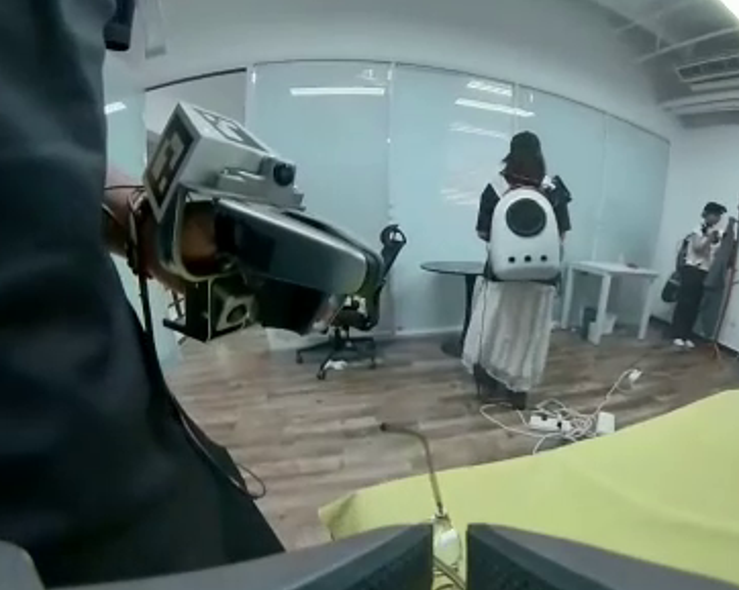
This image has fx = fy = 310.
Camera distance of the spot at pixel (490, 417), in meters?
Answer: 1.566 meters
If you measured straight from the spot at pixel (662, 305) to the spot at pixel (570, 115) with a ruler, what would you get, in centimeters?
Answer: 250.6 centimeters
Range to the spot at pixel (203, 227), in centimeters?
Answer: 19.8 centimeters
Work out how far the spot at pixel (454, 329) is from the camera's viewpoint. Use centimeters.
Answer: 288.2 centimeters
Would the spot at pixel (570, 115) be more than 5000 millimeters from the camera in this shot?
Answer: no
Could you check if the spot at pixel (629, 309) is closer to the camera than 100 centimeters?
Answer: no
